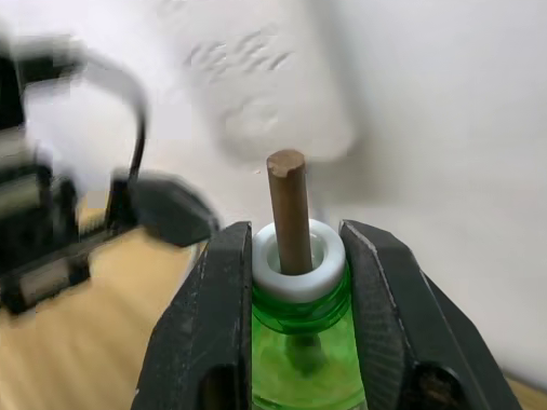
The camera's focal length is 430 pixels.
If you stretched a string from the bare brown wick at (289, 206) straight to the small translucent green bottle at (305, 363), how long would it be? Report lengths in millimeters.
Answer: 35 millimeters
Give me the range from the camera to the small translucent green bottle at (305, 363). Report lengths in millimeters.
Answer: 91 millimeters
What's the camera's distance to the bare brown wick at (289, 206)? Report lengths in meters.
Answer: 0.080 meters
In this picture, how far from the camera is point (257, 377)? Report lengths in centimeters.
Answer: 9.4 centimeters
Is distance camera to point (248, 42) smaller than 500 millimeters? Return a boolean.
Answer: true
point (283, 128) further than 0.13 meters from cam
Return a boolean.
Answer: true
